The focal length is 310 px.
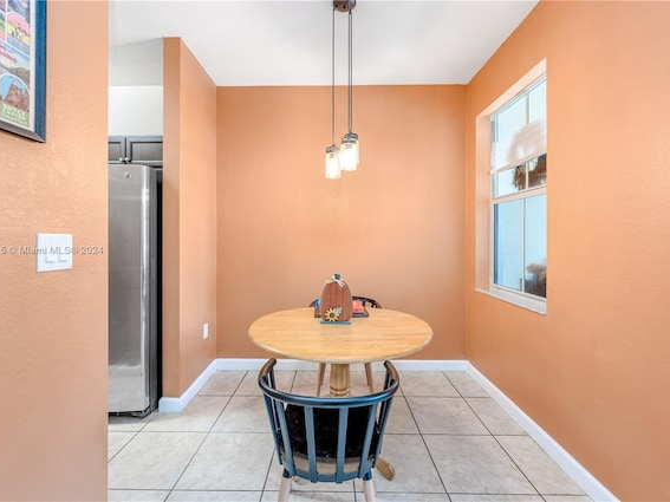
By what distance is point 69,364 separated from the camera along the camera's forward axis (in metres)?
1.02

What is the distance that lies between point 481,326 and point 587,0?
2.28 m

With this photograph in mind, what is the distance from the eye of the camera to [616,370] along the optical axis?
145 centimetres

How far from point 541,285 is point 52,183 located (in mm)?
2673

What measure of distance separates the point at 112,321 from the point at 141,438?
794 mm

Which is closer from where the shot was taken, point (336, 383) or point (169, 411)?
point (336, 383)

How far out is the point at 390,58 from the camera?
8.50 ft

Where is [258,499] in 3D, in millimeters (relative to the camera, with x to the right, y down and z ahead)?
(-378, 1214, 1508)

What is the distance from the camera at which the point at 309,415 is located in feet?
3.45

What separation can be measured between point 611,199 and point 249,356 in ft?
9.70

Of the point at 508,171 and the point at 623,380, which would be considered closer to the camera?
the point at 623,380

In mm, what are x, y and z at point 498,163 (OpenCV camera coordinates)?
(1413, -760, 2713)

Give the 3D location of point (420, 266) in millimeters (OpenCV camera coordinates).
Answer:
(841, 151, 3088)

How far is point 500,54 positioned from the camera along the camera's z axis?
246cm

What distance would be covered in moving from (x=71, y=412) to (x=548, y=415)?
239 centimetres

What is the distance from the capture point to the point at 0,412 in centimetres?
80

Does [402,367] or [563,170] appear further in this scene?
[402,367]

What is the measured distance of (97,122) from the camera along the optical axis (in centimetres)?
116

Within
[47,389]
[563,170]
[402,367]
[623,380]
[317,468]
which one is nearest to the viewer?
[47,389]

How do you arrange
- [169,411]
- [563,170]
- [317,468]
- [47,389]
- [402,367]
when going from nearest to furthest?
[47,389] < [317,468] < [563,170] < [169,411] < [402,367]

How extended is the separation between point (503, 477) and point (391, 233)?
6.59ft

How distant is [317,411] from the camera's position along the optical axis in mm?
1467

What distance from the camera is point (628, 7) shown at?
138 centimetres
